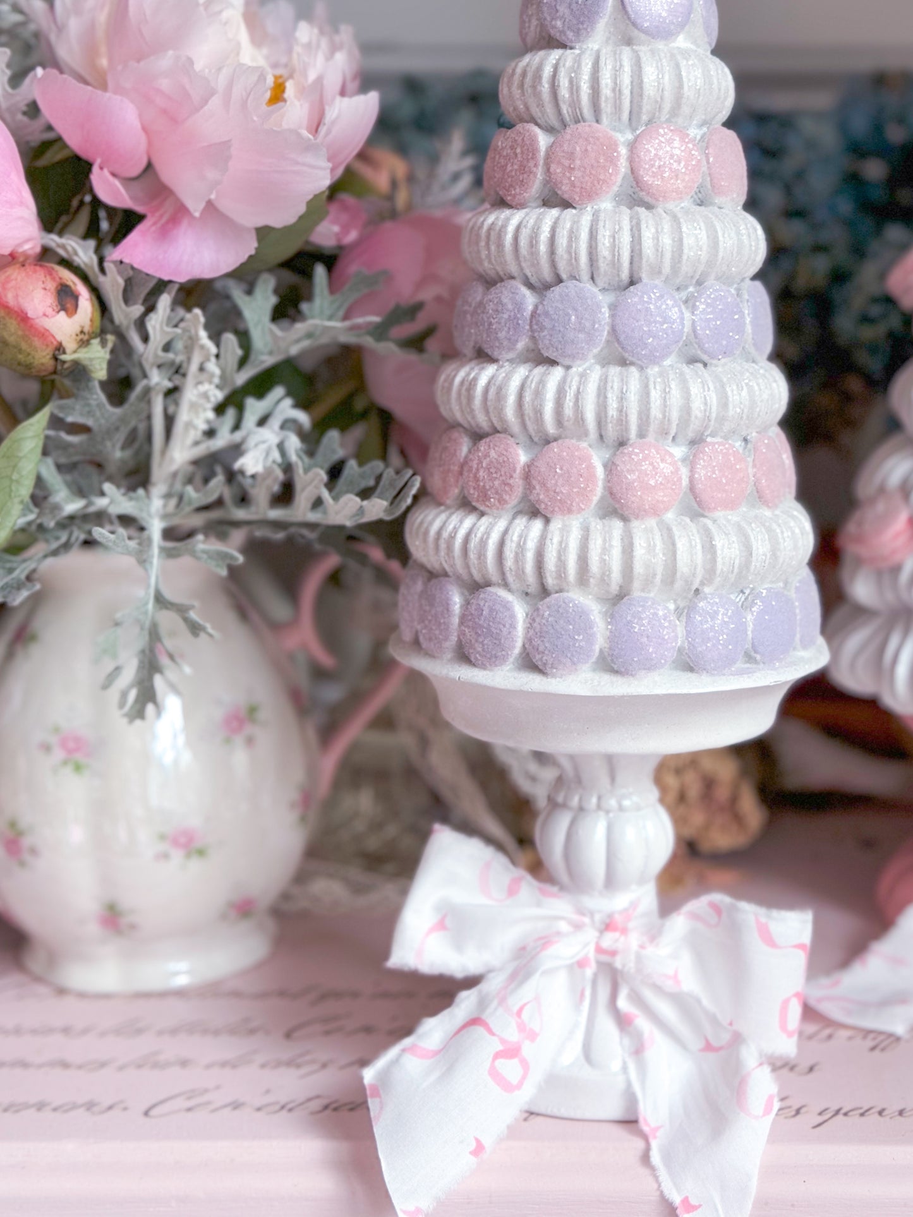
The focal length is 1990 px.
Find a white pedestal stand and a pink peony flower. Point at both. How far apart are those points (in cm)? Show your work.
White pedestal stand: at (608, 800), depth: about 69.9 cm
Pink peony flower: at (411, 283), depth: about 75.3 cm
Difference in the image plane: about 20.4 cm
Depth difference = 75.3 - 69.9 = 5.4 cm
Total distance = sqrt(difference in the image plane^2 + depth difference^2) = sqrt(20.4^2 + 5.4^2) = 21.1 cm
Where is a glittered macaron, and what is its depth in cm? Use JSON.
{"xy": [563, 635], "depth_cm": 62.9}
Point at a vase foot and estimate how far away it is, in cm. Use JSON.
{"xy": [155, 960], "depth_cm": 79.2}
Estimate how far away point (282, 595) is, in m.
0.947
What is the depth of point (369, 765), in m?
0.942
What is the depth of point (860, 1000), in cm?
76.1
